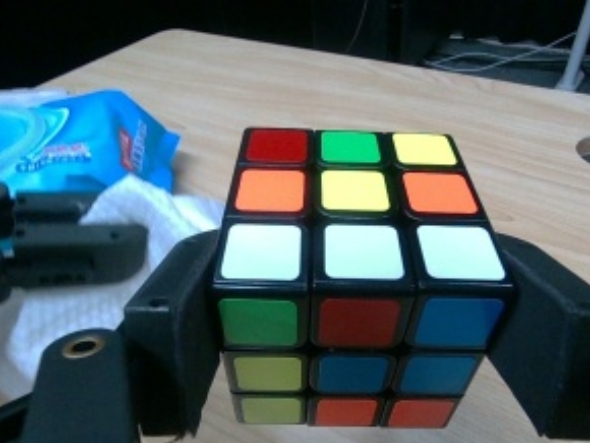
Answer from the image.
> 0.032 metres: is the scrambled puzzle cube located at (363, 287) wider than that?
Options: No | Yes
Yes
